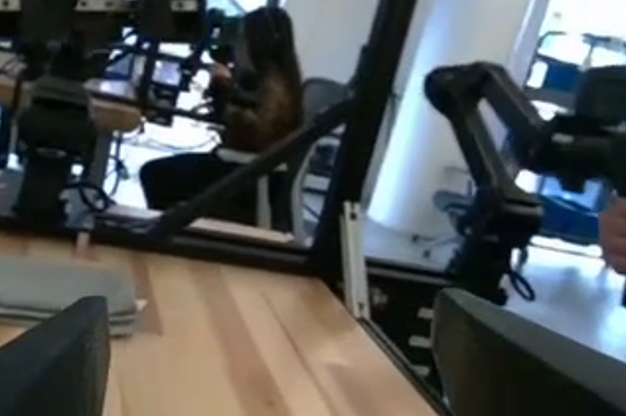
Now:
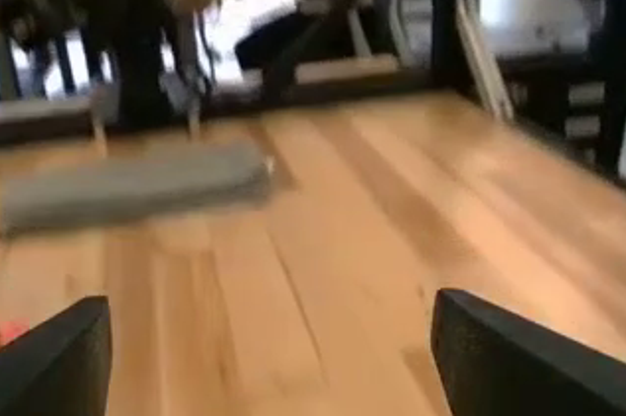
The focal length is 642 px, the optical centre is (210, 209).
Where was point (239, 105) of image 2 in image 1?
[129, 235]
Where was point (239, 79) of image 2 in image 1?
[138, 207]
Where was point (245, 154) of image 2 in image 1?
[121, 286]
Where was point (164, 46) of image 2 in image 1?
[77, 160]
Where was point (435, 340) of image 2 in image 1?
on the gripper
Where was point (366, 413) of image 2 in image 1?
out of view
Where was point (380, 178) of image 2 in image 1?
[237, 345]
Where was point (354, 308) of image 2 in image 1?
out of view
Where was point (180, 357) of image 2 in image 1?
out of view
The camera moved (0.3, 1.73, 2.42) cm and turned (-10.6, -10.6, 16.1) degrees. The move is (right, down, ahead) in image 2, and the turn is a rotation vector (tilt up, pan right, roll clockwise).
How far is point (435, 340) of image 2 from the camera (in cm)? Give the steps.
Match in image 1: it moves with the camera, so can't triangulate
Depth by eye ≈ 10.7 cm
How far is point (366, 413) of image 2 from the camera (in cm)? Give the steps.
Match in image 1: out of view, so can't triangulate
Depth by eye ≈ 31.3 cm
